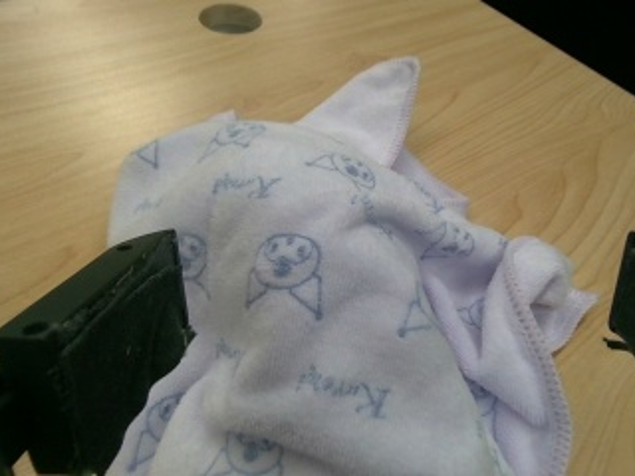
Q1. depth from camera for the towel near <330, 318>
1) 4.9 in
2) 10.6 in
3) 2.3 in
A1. 1)

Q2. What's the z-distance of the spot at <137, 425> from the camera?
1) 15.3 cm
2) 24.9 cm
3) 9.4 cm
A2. 1)

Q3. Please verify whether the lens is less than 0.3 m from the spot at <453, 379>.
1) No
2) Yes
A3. 2)

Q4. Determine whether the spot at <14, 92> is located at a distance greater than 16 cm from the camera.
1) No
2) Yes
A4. 2)

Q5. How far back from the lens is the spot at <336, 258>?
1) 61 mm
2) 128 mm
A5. 2)

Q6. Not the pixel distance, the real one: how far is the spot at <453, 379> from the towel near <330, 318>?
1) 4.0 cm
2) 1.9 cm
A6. 1)

